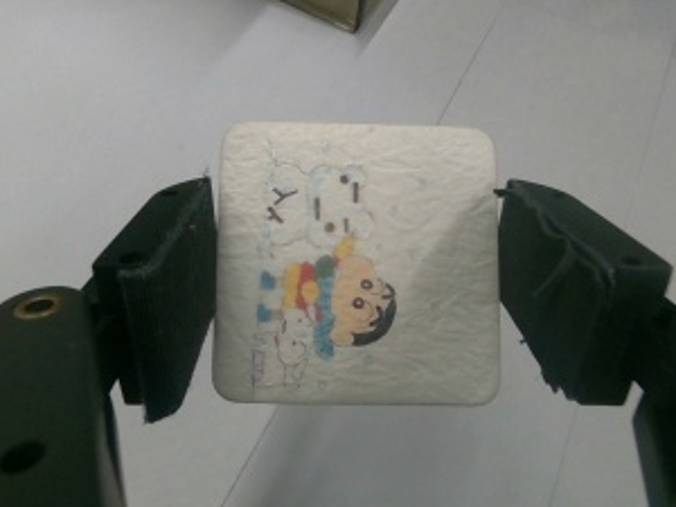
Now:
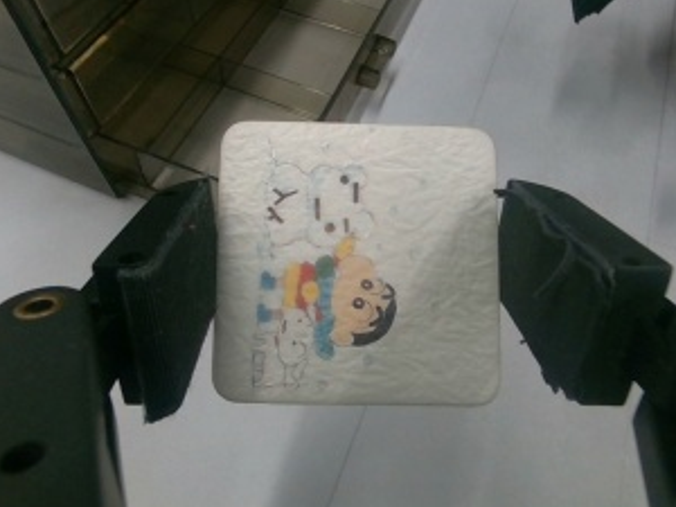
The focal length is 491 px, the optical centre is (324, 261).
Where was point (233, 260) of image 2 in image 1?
moved
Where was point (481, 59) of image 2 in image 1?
out of view
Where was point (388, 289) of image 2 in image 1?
moved
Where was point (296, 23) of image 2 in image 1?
out of view
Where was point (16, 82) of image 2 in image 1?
out of view
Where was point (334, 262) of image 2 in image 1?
moved
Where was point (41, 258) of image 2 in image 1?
[167, 24]
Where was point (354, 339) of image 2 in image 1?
moved
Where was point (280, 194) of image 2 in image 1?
moved
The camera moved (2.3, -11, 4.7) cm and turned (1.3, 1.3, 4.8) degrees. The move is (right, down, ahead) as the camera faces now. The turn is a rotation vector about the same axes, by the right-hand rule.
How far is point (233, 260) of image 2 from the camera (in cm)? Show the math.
Same point in image 1: it moved, so can't triangulate
Depth by eye ≈ 9.7 cm
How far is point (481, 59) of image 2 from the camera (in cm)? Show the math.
Same point in image 1: out of view, so can't triangulate
Depth by eye ≈ 27.9 cm
